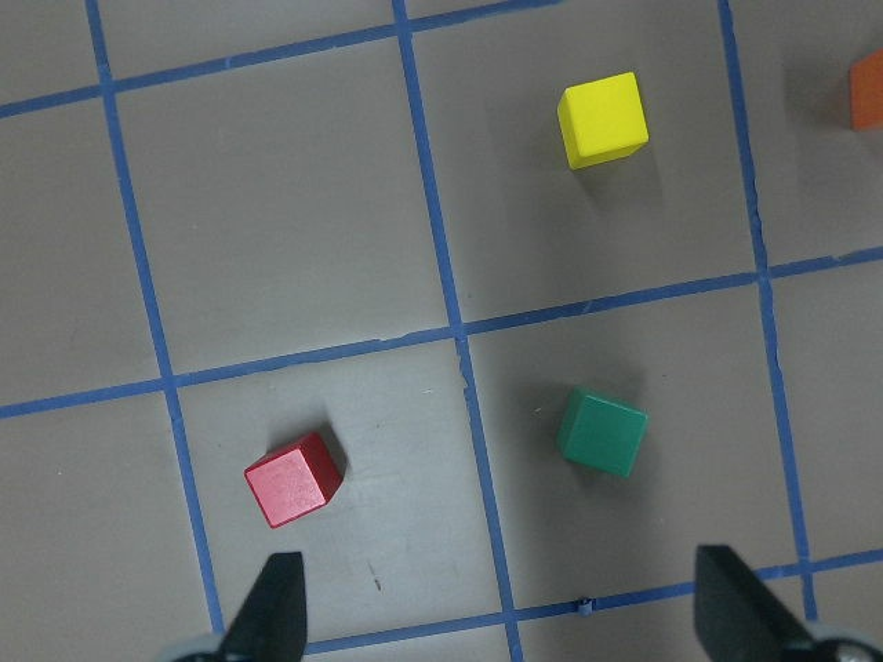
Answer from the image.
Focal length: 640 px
(1) Along the gripper's pointing direction, how far is the fingertip plane from the red block near (295,479), in metres?
Solution: Approx. 0.301 m
(2) Quick one: lateral offset from the jaws to the red block near (295,479), in metres?
Solution: 0.122 m left
